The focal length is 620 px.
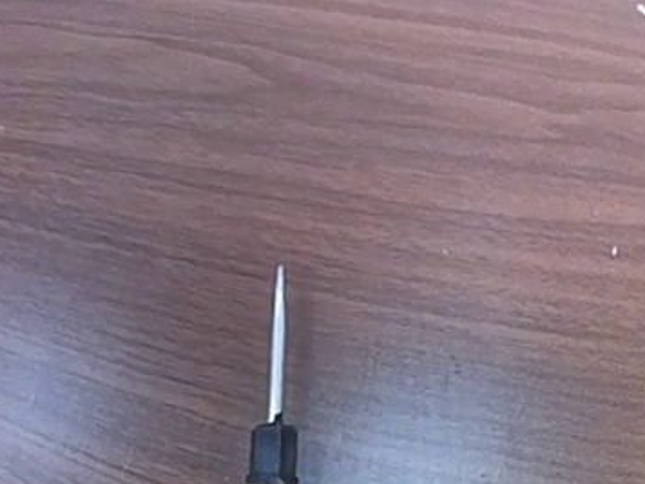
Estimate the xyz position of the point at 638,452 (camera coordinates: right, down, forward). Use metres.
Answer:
(0.100, 0.064, 0.167)

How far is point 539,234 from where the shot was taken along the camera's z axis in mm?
203

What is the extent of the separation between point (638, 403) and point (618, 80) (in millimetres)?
134

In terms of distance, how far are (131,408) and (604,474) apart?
0.482 feet

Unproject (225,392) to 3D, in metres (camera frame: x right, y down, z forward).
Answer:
(-0.029, 0.046, 0.183)

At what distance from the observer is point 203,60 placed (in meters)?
0.248

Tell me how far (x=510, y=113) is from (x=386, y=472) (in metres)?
0.140

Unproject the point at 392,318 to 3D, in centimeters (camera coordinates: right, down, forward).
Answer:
(2.2, 2.4, 19.2)

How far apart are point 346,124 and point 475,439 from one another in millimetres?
122

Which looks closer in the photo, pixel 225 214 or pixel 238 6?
pixel 225 214

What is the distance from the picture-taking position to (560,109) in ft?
0.751

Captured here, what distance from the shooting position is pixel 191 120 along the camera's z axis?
233 mm

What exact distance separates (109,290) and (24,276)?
0.035 metres

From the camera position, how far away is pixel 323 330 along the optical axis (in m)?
0.191

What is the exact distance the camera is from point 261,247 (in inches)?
8.10

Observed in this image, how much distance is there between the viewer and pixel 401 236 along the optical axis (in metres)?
0.206

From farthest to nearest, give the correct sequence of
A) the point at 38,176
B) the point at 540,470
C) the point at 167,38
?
the point at 167,38 → the point at 38,176 → the point at 540,470

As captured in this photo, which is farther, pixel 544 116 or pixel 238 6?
pixel 238 6

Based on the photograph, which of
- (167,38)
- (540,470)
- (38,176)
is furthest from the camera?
(167,38)

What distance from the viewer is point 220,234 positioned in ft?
0.683

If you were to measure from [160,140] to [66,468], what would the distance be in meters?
0.126

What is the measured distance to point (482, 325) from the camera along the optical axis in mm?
189
